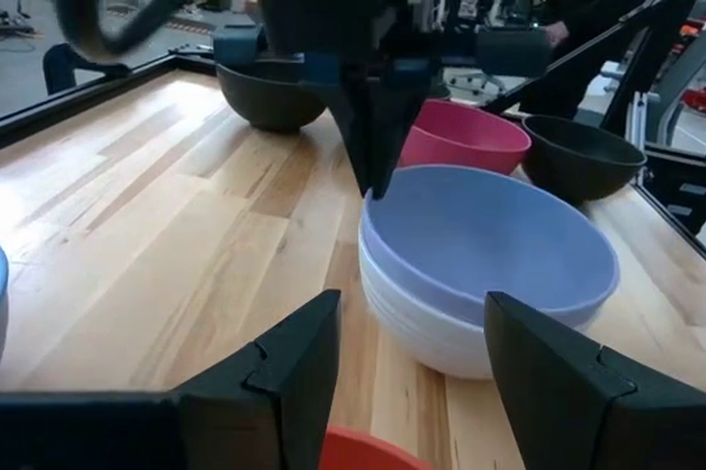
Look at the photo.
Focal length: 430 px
side-to-side offset of the white bowl at (441, 340) from fingertips
Use m.
Answer: 0.020 meters to the right
how about the white bowl at (441, 340), up or down from the gripper's centerline in the gripper cam?
Answer: down
What about the black bowl at (581, 163), within 0.9 meters of the jaw tips? True or false?
Answer: true
How far away does the white bowl at (441, 340) sit from the point where this was shot? Use m.
Answer: around 0.216 meters
